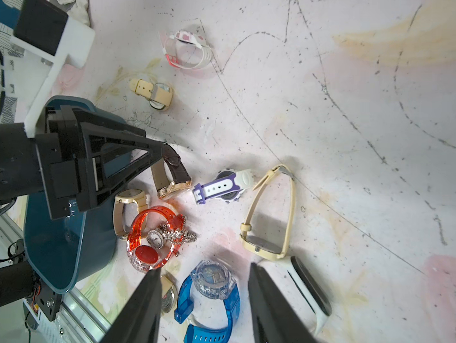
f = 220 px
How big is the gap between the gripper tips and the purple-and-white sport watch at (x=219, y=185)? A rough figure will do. about 11 cm
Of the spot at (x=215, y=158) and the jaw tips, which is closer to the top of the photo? the spot at (x=215, y=158)
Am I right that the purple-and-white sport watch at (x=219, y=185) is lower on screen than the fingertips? no
